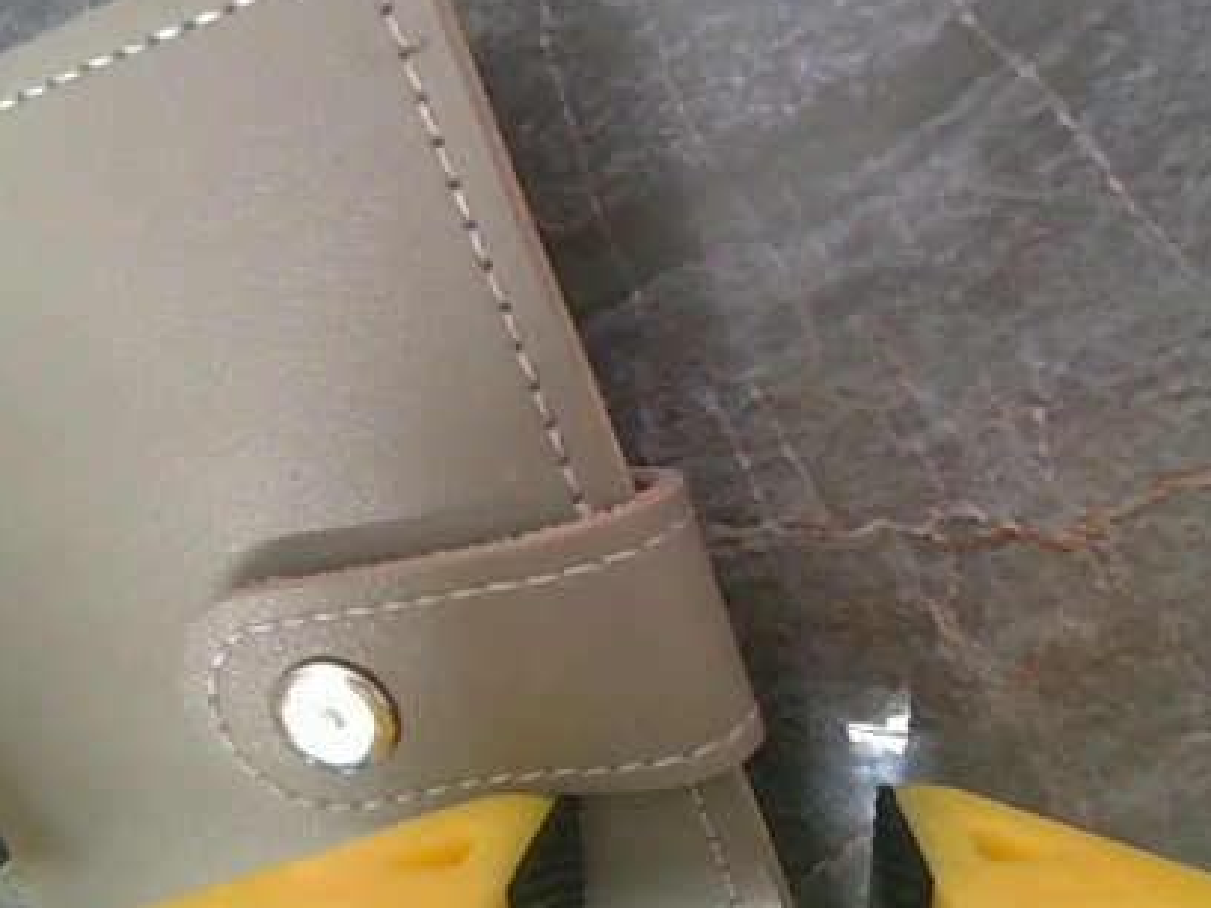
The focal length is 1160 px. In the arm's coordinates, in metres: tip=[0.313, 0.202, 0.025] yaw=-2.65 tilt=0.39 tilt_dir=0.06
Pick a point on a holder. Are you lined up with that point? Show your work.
Holder: at (117, 381)
Where the gripper would land: (723, 836)
Gap right in the picture ≈ -0.044 m
Gap up in the picture ≈ 0.036 m
Picture right, in the arm's axes = (cos(yaw), sin(yaw)) = (cos(-2.65), sin(-2.65)) = (-0.882, -0.472)
Picture up, in the arm's axes = (-sin(yaw), cos(yaw)) = (0.472, -0.882)
Move = gap right * picture right + gap up * picture up = -0.044 * (-0.882, -0.472) + 0.036 * (0.472, -0.882) = (0.056, -0.011) m
Target = tip + move = (0.313, 0.202) + (0.056, -0.011) = (0.369, 0.191) m
Length of the move = sqrt(0.056^2 + (-0.011)^2) = 0.057 m
Lined up (within 0.02 m)? 0.057 >= 0.02, so no
